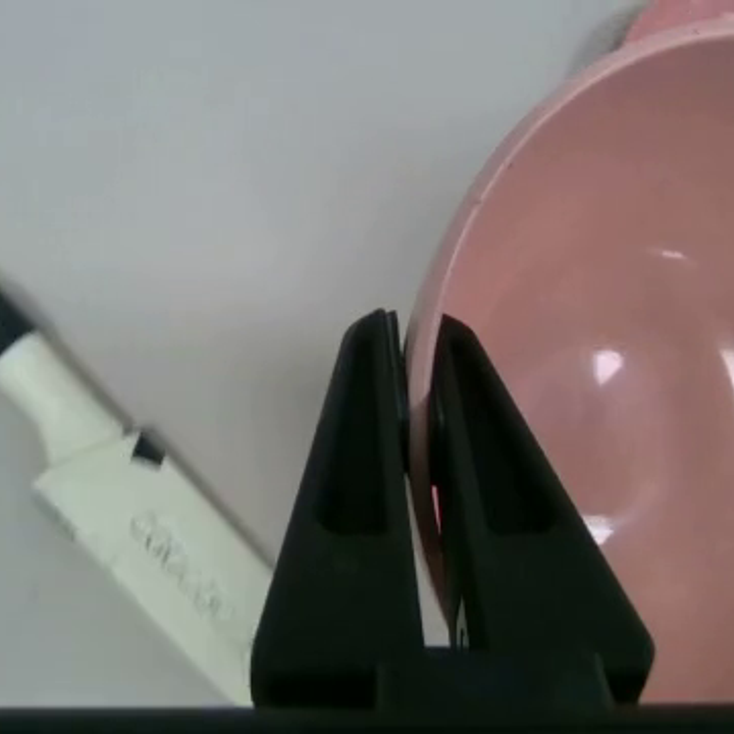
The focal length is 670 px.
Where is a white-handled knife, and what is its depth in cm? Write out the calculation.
Position in the image: (141, 518)
Opposite edges: (35, 484), (112, 411)
Span in pixels = √((112 − 35)² + (484 − 411)²) = 106 px
True span ≈ 3.9 cm
Distance from the camera = focal length × true span ÷ span in pixels = 670 × 3.9 ÷ 106 = 24.7 cm
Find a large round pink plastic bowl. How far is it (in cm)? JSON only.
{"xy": [724, 268], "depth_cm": 15.5}
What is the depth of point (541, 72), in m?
0.336
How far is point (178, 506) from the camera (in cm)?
25.5
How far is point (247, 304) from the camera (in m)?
0.286
